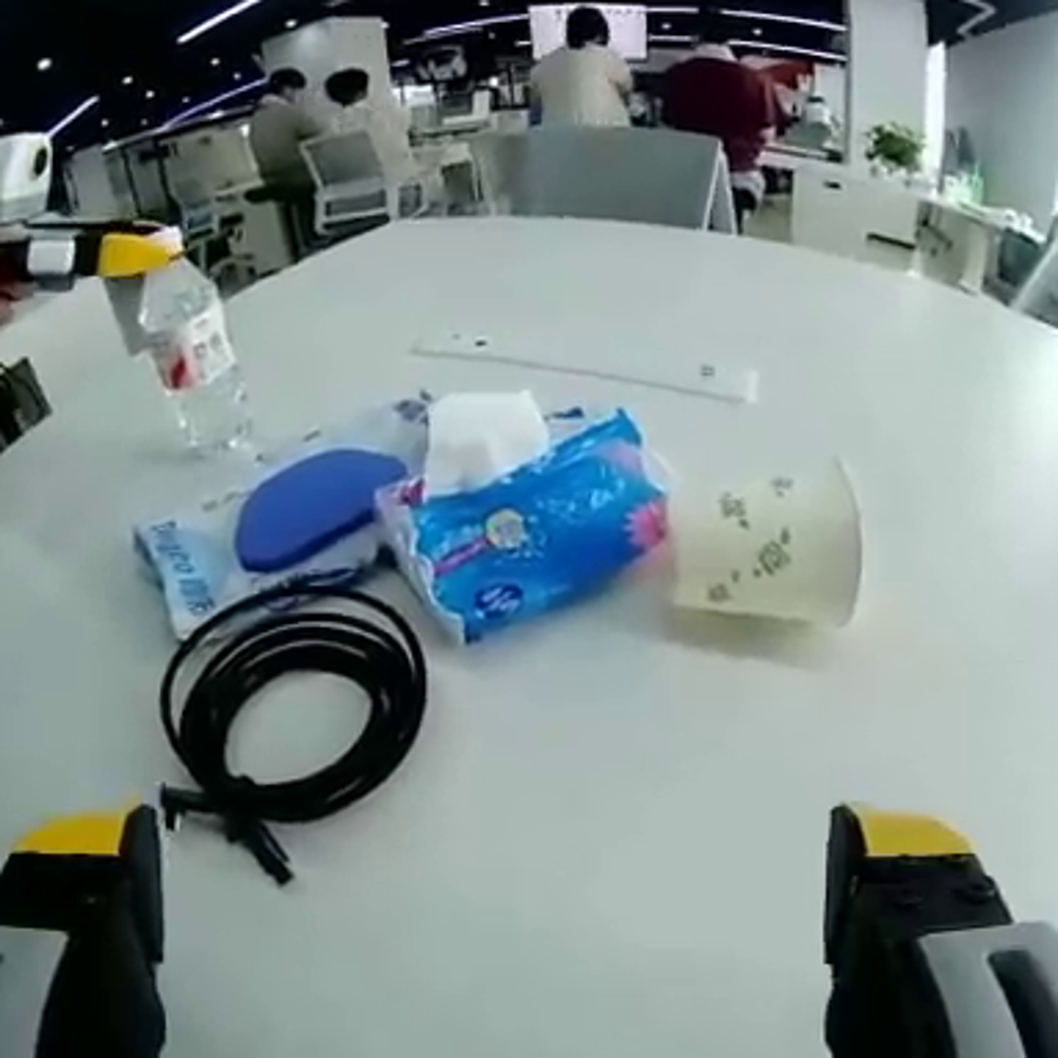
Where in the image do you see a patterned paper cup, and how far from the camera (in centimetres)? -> (769, 542), 22.0 centimetres
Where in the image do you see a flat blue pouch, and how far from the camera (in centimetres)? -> (272, 517), 33.4 centimetres
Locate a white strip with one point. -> (581, 366)
